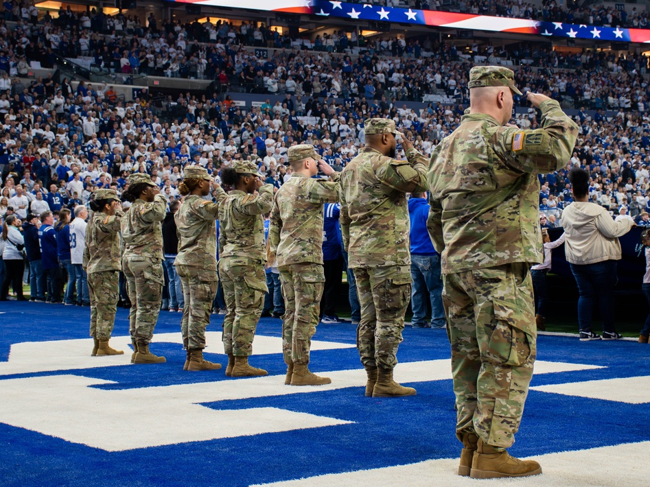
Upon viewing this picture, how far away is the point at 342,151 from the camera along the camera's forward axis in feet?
97.3

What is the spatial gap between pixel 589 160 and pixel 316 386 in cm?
2903

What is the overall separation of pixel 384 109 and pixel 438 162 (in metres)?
33.1

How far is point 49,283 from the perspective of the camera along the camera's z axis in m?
18.0

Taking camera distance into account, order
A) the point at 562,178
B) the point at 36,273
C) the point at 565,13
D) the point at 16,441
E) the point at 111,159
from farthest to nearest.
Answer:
1. the point at 565,13
2. the point at 562,178
3. the point at 111,159
4. the point at 36,273
5. the point at 16,441

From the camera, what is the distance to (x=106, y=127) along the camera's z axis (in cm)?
2648

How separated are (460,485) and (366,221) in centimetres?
267

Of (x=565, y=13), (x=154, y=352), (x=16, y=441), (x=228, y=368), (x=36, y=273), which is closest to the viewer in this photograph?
(x=16, y=441)

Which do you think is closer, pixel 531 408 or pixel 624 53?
pixel 531 408

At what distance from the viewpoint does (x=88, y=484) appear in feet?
13.6

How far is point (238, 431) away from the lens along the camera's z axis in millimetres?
5291

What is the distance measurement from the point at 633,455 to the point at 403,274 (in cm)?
218

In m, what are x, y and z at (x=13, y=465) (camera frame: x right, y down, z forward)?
(-1.66, 1.18, 4.58)

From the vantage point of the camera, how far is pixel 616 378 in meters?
7.16

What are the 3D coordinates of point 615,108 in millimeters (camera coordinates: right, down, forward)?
(14741, -6848, 43529)

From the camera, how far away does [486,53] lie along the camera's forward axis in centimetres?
4930

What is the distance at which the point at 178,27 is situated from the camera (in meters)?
38.6

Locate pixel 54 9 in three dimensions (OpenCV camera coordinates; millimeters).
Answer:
(-12648, -10963, 40212)

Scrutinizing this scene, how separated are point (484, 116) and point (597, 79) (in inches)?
1801

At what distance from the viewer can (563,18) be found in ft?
168

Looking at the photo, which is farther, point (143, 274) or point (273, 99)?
point (273, 99)

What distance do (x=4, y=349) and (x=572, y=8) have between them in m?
50.5
